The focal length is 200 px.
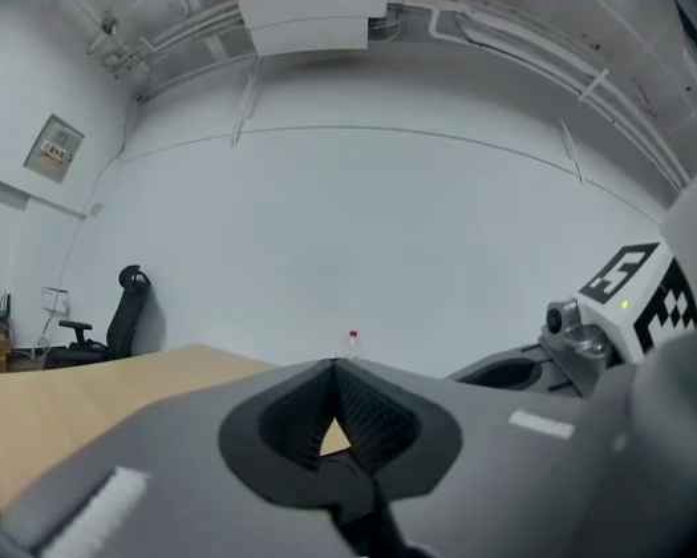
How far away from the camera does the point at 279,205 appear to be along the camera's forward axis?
121.7 centimetres

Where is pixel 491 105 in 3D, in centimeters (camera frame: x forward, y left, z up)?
(124.1, -134.8, 155.5)

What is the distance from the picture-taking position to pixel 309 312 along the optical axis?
1150 mm

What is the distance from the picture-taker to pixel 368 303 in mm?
1145

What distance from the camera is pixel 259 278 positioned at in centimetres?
117.8

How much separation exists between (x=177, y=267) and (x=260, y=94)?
1700 millimetres

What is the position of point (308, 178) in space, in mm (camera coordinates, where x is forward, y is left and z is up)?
(1227, 264, 670)

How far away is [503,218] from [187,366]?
2054 millimetres

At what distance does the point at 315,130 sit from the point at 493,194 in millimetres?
1376

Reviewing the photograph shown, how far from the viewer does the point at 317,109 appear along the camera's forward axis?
4.209 ft

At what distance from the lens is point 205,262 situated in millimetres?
1202

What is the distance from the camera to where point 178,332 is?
45.89 inches

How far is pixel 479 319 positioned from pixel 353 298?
788 mm

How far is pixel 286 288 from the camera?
1.168m

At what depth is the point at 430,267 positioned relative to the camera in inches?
45.28

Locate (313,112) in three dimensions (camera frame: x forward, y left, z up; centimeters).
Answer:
(128.2, 26.5, 132.5)

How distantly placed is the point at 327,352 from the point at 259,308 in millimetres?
486

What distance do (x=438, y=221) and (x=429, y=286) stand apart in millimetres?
414
